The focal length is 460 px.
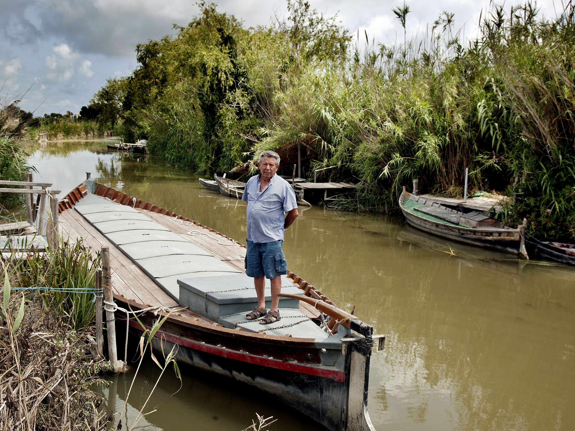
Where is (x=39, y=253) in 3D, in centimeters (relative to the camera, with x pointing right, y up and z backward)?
(-282, -43, -511)

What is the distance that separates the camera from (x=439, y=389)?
4.81 metres

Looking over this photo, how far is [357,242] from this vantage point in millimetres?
11517

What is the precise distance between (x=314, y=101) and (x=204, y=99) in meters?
7.92

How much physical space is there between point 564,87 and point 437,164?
447 cm

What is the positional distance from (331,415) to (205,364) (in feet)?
4.48

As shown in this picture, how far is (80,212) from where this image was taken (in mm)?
8928

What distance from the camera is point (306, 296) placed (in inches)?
188

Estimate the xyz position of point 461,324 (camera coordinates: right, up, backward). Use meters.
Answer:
(2.43, -1.52, -6.52)

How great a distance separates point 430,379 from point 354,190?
41.0ft

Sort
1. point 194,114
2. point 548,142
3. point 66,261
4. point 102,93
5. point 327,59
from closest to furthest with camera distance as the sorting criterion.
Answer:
1. point 66,261
2. point 548,142
3. point 327,59
4. point 194,114
5. point 102,93

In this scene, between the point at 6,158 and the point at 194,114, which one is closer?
the point at 6,158

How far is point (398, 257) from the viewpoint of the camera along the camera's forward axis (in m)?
10.1

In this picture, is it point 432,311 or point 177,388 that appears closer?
point 177,388

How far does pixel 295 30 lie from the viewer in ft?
88.7

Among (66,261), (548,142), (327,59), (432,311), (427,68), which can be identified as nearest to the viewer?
(66,261)

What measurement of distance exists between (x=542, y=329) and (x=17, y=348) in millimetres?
6359

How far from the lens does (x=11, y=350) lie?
2786mm

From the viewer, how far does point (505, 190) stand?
13030 millimetres

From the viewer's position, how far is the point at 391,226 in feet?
44.6

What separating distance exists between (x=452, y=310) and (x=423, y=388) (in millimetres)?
2517

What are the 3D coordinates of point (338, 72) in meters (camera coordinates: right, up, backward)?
(2.01, 5.64, -18.08)

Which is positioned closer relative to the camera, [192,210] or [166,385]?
[166,385]
